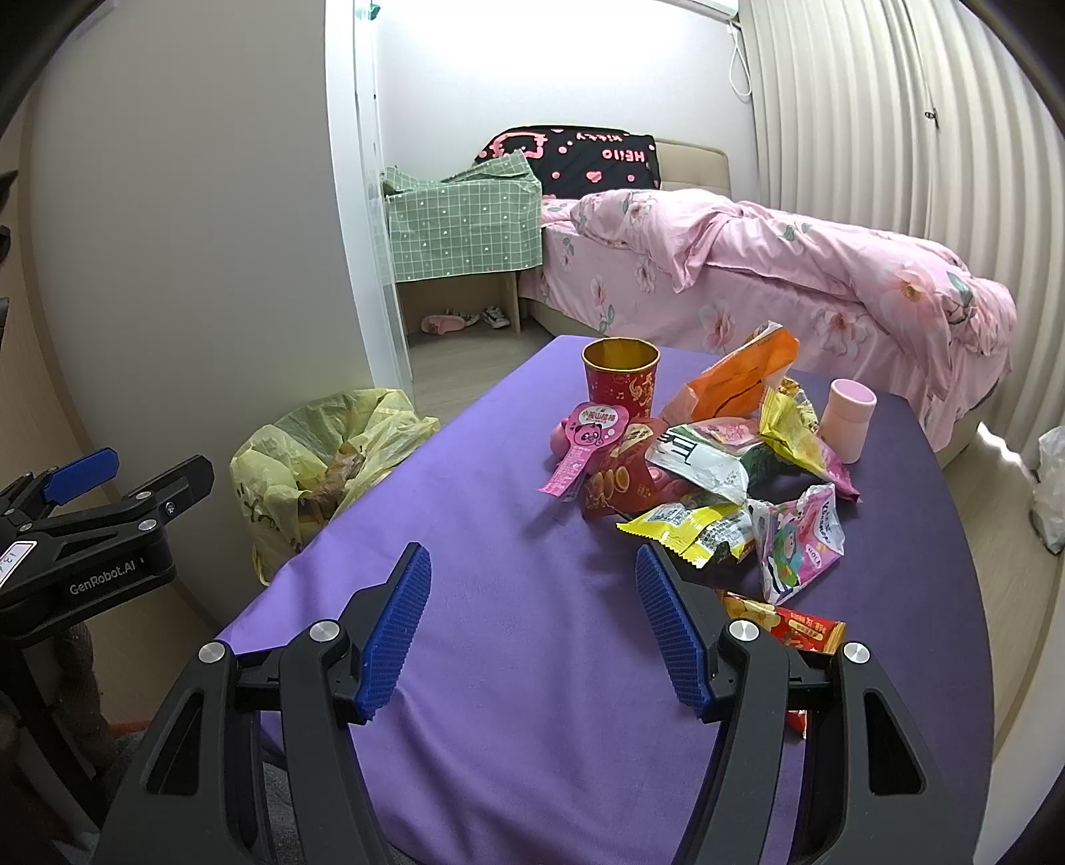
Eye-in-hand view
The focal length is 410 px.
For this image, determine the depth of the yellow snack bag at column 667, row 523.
219 millimeters
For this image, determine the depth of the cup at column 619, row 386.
327 millimeters
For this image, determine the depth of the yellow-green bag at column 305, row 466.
424 millimeters
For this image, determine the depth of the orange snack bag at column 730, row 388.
298 millimeters
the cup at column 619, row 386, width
58 millimeters
